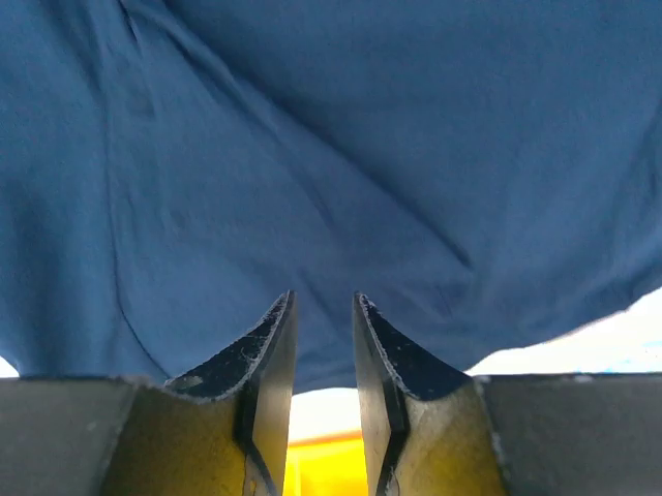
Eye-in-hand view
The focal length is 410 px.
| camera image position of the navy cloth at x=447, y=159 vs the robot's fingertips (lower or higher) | higher |
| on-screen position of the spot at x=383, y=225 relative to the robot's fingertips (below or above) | above |
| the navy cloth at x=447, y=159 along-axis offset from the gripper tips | 0.066 meters |
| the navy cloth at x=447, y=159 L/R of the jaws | right |
